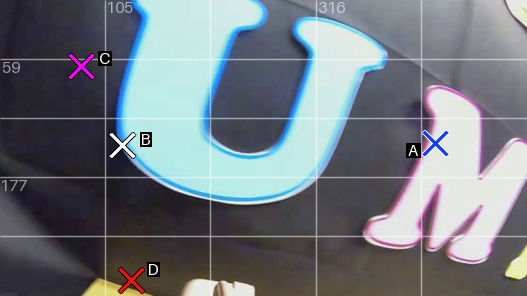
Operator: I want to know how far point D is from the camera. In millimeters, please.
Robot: 494
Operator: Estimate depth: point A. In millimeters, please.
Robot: 418
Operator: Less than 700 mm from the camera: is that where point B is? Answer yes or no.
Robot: Yes
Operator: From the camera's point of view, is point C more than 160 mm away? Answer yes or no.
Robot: Yes
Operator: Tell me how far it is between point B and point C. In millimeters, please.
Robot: 142
